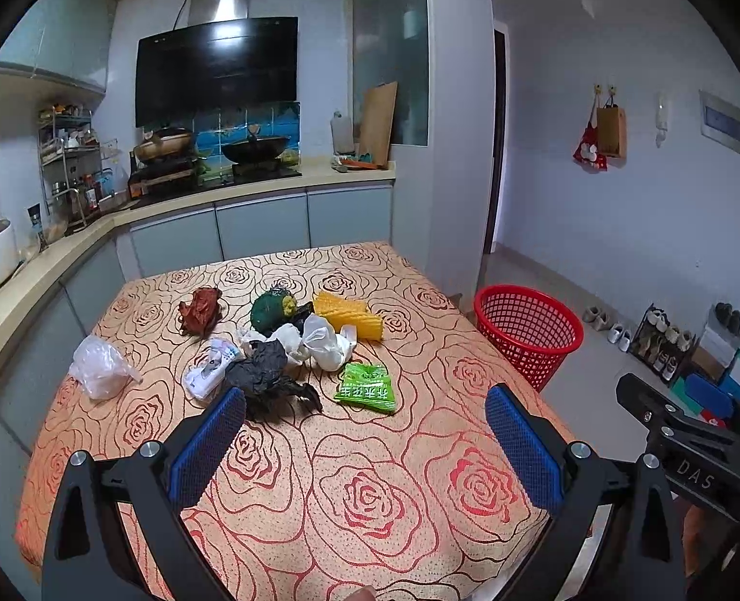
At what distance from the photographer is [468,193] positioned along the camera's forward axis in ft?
3.575

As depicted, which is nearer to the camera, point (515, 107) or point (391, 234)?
point (391, 234)

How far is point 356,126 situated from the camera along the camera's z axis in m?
1.464

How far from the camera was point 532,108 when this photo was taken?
169.5 centimetres

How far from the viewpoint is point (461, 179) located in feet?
3.425

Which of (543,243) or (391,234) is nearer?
(391,234)

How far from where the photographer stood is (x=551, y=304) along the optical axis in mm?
505

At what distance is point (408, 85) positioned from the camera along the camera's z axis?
95.3 cm

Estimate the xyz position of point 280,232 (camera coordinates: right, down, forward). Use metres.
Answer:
(-0.355, -0.273, 1.125)

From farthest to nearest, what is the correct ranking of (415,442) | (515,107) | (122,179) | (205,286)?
(515,107) > (122,179) > (205,286) > (415,442)

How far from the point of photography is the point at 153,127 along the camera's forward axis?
3.323ft

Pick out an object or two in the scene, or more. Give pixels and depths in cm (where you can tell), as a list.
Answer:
- black crumpled bag (268, 378): 24.5 cm
- brown wad (200, 311): 37.1 cm
- green packet (367, 388): 28.8 cm
- dark green wad (270, 311): 35.1 cm
- clear bag (99, 366)
- rose-patterned table (364, 496): 20.8 cm

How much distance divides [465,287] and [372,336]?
3.502ft

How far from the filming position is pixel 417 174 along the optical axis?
3.515 feet

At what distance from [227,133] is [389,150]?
875mm

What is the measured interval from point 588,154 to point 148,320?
226.6 cm

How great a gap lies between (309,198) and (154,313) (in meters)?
0.814

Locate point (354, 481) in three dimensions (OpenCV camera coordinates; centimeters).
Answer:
(-1.3, 15.5, 22.1)
